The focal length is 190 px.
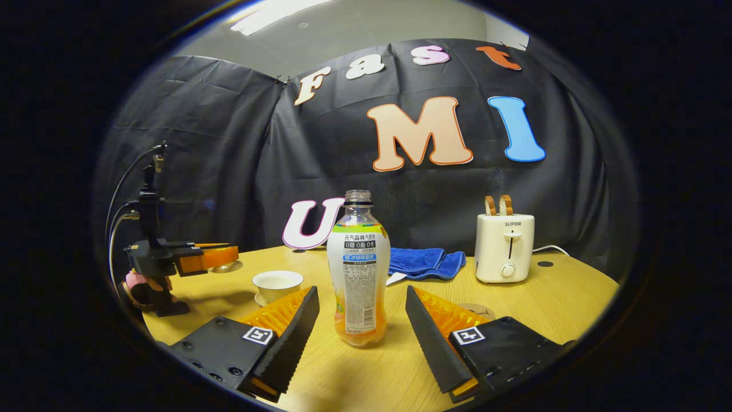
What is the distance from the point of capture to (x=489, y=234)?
13.20 inches

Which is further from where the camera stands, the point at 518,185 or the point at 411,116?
the point at 411,116

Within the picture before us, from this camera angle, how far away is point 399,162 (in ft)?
2.38

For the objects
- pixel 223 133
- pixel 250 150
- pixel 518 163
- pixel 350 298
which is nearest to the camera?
pixel 350 298

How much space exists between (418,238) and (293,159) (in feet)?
2.74

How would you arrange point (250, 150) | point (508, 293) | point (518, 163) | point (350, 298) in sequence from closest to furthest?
point (350, 298) < point (508, 293) < point (518, 163) < point (250, 150)

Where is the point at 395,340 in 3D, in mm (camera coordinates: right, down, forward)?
(42, 208, 199)

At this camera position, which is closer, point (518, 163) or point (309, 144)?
point (518, 163)

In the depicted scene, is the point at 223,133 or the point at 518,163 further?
the point at 223,133

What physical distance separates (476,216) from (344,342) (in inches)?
24.79

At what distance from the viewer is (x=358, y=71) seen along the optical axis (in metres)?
0.80

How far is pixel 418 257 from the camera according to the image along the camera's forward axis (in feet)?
1.79

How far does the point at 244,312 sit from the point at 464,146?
85.6 cm

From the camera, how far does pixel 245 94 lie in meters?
0.82

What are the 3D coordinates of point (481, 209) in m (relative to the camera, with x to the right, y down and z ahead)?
(0.429, -0.004, 0.588)

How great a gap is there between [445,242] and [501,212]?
0.944ft

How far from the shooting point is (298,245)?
0.84 metres

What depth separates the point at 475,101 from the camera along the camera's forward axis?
0.55 metres

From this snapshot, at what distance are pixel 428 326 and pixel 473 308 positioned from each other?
0.26m

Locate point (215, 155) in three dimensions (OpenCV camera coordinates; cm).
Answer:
(-80.7, -33.6, 69.7)

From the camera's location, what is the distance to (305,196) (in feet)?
3.15

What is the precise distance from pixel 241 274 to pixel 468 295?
1.953 feet

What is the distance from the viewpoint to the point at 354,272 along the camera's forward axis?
16.8 centimetres
